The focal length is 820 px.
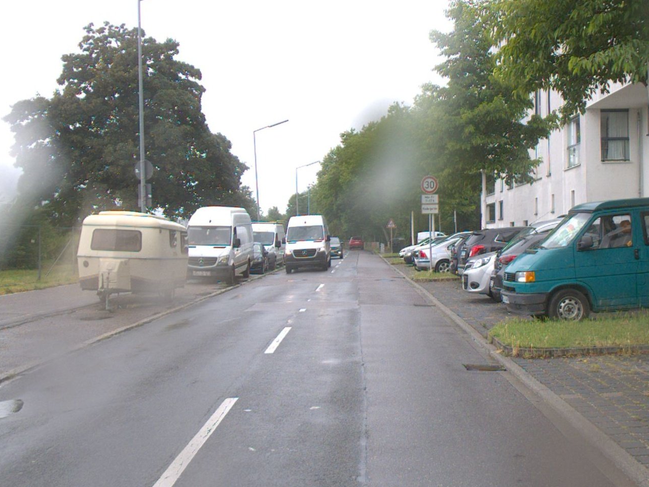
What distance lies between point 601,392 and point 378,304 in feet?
34.2

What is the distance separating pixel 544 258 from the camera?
41.5 feet

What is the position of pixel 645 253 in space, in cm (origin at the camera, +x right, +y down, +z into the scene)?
(504, 16, 1258)

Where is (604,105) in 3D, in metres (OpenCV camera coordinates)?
(12.35, -5.81, 35.39)

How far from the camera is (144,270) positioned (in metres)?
19.6

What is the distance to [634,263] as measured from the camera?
41.1 feet

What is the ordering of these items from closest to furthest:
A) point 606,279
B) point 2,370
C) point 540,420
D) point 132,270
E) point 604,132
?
point 540,420, point 2,370, point 606,279, point 132,270, point 604,132

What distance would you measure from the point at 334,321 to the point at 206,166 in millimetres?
48474

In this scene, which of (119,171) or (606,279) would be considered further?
(119,171)

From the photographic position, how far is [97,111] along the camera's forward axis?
62.0 meters

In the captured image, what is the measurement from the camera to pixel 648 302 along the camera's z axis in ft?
41.3

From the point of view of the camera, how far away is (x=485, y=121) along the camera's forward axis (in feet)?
88.5

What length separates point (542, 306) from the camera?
12625 mm

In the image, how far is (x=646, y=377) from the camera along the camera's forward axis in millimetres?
8177

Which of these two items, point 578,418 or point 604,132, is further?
point 604,132

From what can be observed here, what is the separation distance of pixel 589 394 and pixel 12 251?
3739 centimetres

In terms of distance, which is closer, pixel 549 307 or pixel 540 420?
pixel 540 420

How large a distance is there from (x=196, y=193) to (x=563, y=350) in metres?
56.5

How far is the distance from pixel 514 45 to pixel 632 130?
26.7 metres

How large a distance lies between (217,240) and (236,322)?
17.5 metres

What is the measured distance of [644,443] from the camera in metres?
5.82

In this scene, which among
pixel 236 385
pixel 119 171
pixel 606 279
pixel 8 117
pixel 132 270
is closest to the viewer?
pixel 236 385

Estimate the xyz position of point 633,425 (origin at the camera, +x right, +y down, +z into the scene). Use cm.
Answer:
(244, 137, 633)
